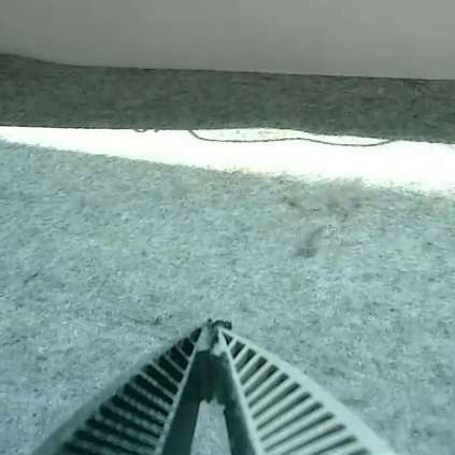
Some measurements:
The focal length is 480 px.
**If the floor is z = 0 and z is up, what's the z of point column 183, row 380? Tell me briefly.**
Relative to the floor, the height of point column 183, row 380 is 4.2 inches.

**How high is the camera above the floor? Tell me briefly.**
The camera is 7.9 inches above the floor.

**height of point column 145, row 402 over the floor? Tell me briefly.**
Point column 145, row 402 is 4.4 inches above the floor.

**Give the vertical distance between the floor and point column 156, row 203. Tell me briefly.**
Point column 156, row 203 is 0.0 inches above the floor.

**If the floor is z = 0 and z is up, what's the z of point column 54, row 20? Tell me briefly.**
Relative to the floor, the height of point column 54, row 20 is 1.7 inches.

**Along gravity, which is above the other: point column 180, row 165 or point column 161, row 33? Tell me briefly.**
Of point column 180, row 165 and point column 161, row 33, point column 161, row 33 is higher.

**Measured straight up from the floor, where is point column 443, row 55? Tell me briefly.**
Measured up from the floor, point column 443, row 55 is at 0.7 inches.

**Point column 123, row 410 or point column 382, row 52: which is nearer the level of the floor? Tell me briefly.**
Of point column 123, row 410 and point column 382, row 52, point column 382, row 52 is lower.

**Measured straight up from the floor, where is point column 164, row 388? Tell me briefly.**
Point column 164, row 388 is 4.3 inches above the floor.

